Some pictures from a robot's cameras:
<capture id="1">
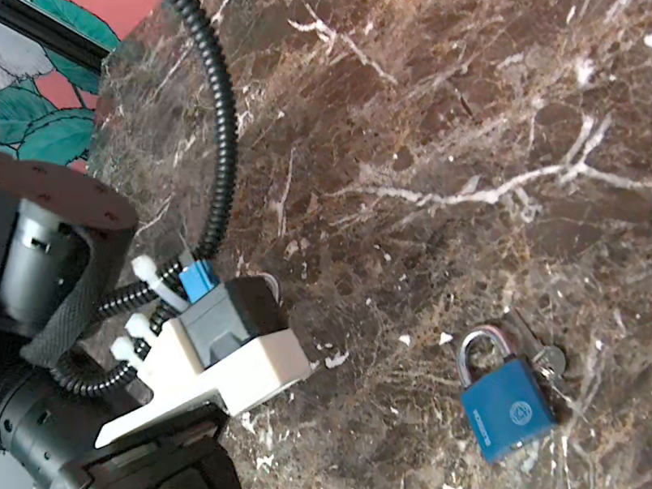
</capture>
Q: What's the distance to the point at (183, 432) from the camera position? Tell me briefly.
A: Depth: 251 millimeters.
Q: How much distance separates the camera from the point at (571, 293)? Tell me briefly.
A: 258 millimeters, roughly.
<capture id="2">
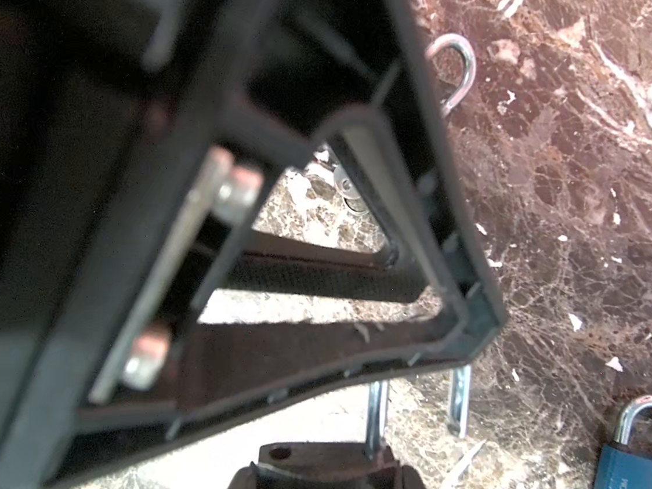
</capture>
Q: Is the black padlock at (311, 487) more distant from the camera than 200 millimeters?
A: No
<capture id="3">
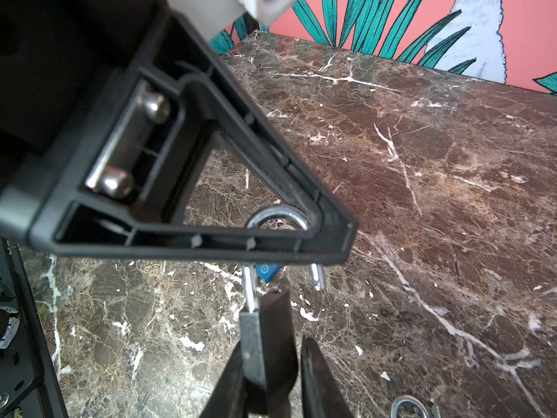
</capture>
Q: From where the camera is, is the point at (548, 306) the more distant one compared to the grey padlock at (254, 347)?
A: Yes
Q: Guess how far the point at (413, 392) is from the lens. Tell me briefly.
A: Roughly 207 millimeters from the viewpoint.
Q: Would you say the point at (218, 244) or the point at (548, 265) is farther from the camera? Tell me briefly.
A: Looks like the point at (548, 265).
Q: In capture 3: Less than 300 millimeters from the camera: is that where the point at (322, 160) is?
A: No
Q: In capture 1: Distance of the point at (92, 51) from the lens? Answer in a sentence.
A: The camera is 921 millimeters from the point at (92, 51).
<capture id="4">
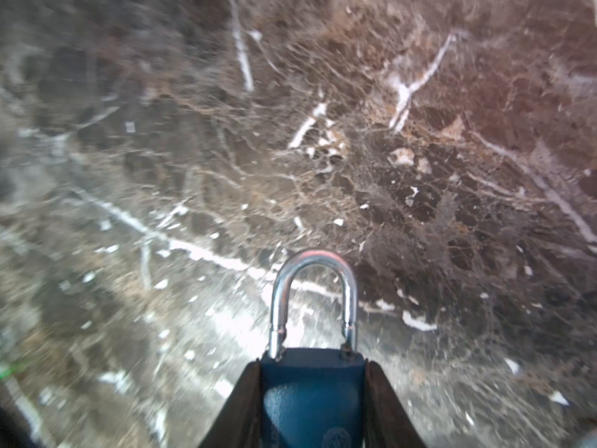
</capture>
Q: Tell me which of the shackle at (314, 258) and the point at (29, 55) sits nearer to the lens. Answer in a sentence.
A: The shackle at (314, 258) is in front.
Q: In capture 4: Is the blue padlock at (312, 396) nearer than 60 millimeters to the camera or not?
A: No
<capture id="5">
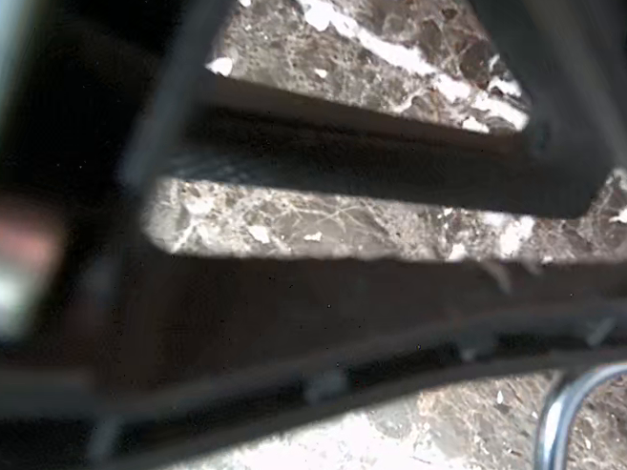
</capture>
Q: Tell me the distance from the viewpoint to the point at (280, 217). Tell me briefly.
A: About 220 millimeters.
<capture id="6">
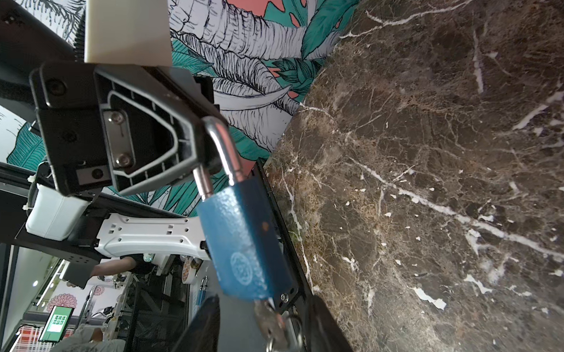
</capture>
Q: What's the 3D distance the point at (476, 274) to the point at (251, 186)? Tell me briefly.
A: 250 millimeters or so.
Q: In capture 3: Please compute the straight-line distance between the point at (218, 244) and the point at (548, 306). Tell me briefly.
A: Roughly 324 millimeters in a straight line.
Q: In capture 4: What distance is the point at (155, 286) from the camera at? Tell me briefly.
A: Somewhere near 201 millimeters.
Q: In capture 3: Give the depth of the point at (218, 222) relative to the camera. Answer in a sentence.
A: The camera is 343 millimeters from the point at (218, 222).
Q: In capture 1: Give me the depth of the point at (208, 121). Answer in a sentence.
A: The point at (208, 121) sits about 589 millimeters away.
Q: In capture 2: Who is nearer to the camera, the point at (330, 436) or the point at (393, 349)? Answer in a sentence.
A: The point at (393, 349) is nearer the lens.
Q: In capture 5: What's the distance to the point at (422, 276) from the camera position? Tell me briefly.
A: 60 millimeters or so.
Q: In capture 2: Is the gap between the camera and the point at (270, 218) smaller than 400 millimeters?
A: Yes
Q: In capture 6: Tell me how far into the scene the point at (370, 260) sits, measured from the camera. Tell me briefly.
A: Roughly 318 millimeters from the viewpoint.
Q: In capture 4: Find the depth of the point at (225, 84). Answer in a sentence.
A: The point at (225, 84) sits about 204 millimeters away.
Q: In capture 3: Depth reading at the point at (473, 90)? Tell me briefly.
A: 391 millimeters.
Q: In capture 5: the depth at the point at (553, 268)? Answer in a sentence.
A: It's 64 millimeters away.
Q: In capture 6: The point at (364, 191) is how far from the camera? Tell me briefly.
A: 361 millimeters, roughly.
